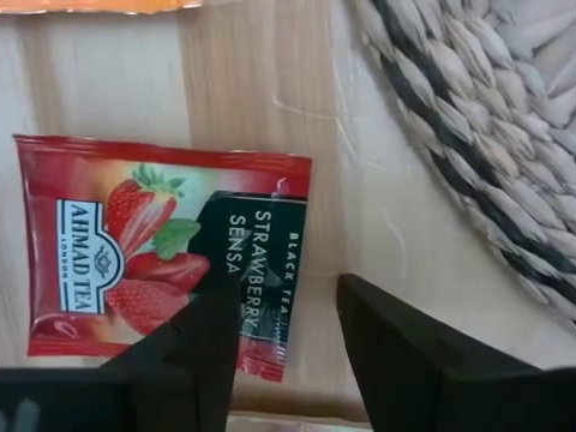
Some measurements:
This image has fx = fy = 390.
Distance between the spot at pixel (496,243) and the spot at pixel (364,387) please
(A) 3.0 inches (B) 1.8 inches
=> (B)
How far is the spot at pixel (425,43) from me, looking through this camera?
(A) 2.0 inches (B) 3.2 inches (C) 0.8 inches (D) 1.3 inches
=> (B)
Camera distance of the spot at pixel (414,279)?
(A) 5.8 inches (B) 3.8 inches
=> (B)
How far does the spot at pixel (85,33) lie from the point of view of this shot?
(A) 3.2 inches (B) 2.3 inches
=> (A)
